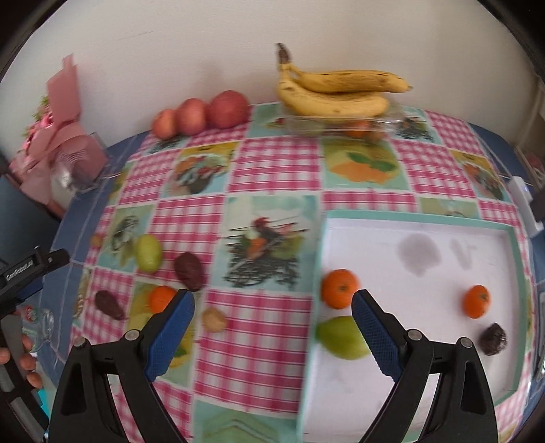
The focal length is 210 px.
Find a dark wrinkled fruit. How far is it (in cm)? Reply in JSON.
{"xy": [188, 266], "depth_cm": 20.6}
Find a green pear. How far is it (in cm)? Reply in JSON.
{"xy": [339, 334], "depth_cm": 14.6}
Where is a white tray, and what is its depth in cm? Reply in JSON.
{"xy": [417, 263], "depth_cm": 18.3}
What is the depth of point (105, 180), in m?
0.39
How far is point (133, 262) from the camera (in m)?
0.26
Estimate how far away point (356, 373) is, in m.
0.15
